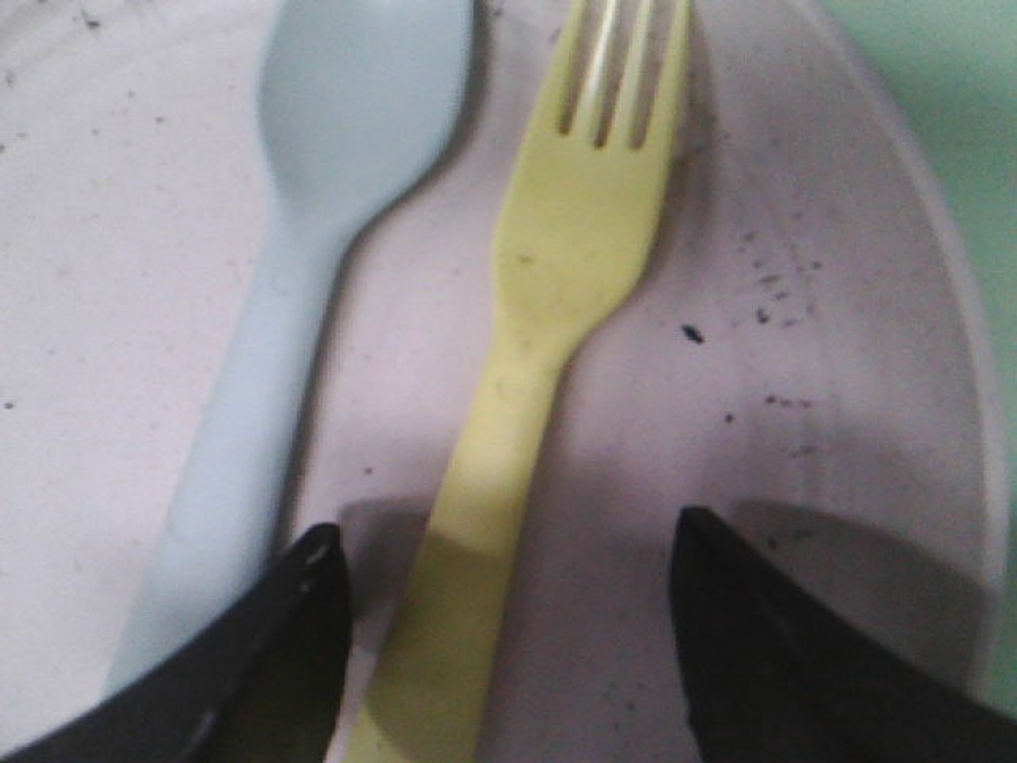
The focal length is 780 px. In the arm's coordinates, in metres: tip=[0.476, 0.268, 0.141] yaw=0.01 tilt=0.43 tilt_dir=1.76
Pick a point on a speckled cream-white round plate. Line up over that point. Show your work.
Speckled cream-white round plate: at (792, 380)
Going straight down, the gripper lands at: (524, 576)
Error right in the image ~ 0.042 m
Error up in the image ~ 0.029 m
Image right, in the arm's axes = (cos(yaw), sin(yaw)) = (cos(0.01), sin(0.01)) = (1.000, 0.010)
Image up, in the arm's axes = (-sin(yaw), cos(yaw)) = (-0.010, 1.000)
Move = error right * image right + error up * image up = 0.042 * (1.000, 0.010) + 0.029 * (-0.010, 1.000) = (0.042, 0.029) m
New position = tip + move = (0.476, 0.268) + (0.042, 0.029) = (0.518, 0.297) m
Distance to move = sqrt(0.042**2 + 0.029**2) = 0.051 m
Lined up before the move (within 0.02 m)? 0.051 >= 0.02, so no
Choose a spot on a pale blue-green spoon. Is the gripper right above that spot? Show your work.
Pale blue-green spoon: at (366, 75)
Going straight down, the gripper lands at: (524, 576)
Error right in the image ~ -0.024 m
Error up in the image ~ 0.078 m
Image right, in the arm's axes = (cos(yaw), sin(yaw)) = (cos(0.01), sin(0.01)) = (1.000, 0.010)
Image up, in the arm's axes = (-sin(yaw), cos(yaw)) = (-0.010, 1.000)
Move = error right * image right + error up * image up = -0.024 * (1.000, 0.010) + 0.078 * (-0.010, 1.000) = (-0.025, 0.078) m
New position = tip + move = (0.476, 0.268) + (-0.025, 0.078) = (0.451, 0.346) m
Distance to move = sqrt((-0.025)**2 + 0.078**2) = 0.082 m
Lined up (within 0.02 m)? 0.082 >= 0.02, so no
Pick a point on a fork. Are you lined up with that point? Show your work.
Fork: at (580, 210)
Going straight down, the gripper lands at: (524, 576)
Error right in the image ~ 0.010 m
Error up in the image ~ 0.055 m
Image right, in the arm's axes = (cos(yaw), sin(yaw)) = (cos(0.01), sin(0.01)) = (1.000, 0.010)
Image up, in the arm's axes = (-sin(yaw), cos(yaw)) = (-0.010, 1.000)
Move = error right * image right + error up * image up = 0.010 * (1.000, 0.010) + 0.055 * (-0.010, 1.000) = (0.009, 0.055) m
New position = tip + move = (0.476, 0.268) + (0.009, 0.055) = (0.485, 0.323) m
Distance to move = sqrt(0.009**2 + 0.055**2) = 0.056 m
Lined up (within 0.02 m)? 0.056 >= 0.02, so no
